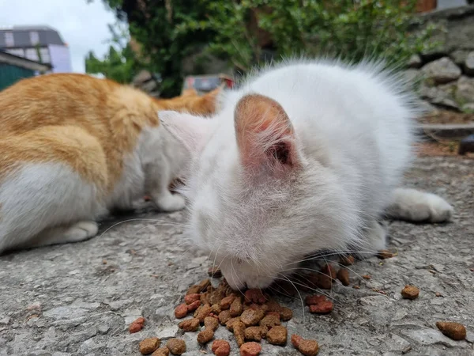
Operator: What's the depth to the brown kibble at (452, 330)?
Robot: 19.8 cm
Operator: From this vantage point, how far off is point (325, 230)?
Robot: 20.9 cm
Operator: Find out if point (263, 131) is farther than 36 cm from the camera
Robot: no
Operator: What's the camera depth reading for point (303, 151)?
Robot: 20.5 cm
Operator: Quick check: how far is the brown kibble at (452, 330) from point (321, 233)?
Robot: 6.5 cm
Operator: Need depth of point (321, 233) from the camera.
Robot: 20.9 cm
